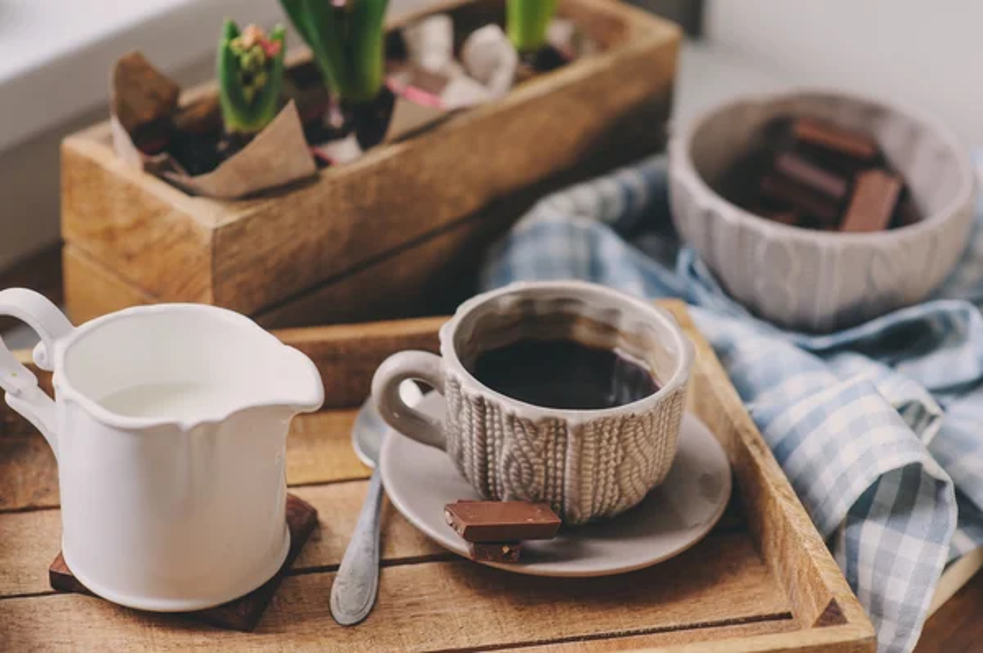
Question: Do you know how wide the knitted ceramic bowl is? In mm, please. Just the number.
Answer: 155

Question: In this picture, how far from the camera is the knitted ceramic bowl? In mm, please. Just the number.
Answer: 981

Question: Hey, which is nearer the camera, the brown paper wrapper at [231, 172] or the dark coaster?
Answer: dark coaster

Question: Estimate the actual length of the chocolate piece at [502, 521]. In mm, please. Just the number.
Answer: 47

